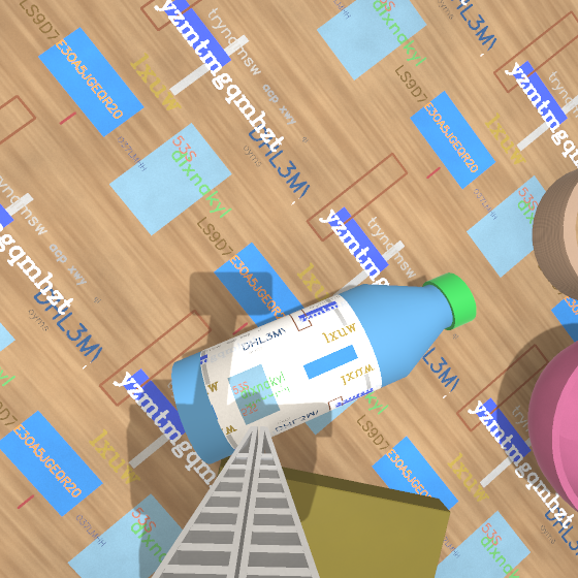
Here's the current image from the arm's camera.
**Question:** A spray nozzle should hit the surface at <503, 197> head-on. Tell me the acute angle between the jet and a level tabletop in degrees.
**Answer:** 90 deg

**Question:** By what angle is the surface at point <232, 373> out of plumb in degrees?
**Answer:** 56 deg

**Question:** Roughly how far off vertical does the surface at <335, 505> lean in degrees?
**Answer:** 90 deg

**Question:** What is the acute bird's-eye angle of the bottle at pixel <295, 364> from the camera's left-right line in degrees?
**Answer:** 22 deg

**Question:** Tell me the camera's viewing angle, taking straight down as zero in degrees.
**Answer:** 6 deg

